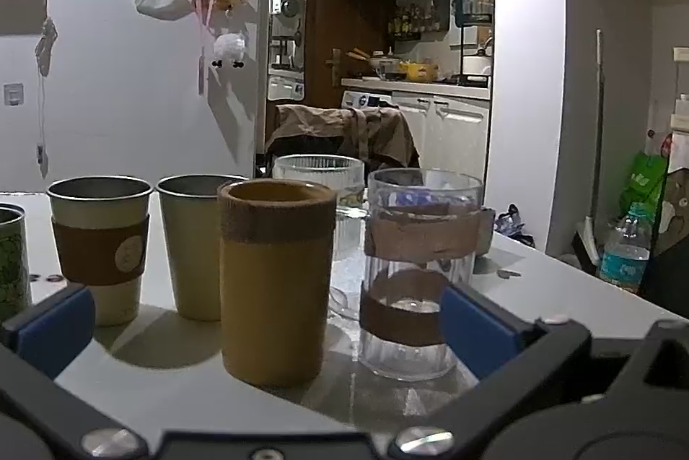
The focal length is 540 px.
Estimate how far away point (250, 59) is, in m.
1.393
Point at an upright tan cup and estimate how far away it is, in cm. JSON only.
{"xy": [273, 279], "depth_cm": 29.5}
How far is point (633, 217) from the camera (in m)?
1.353
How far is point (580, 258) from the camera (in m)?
1.629
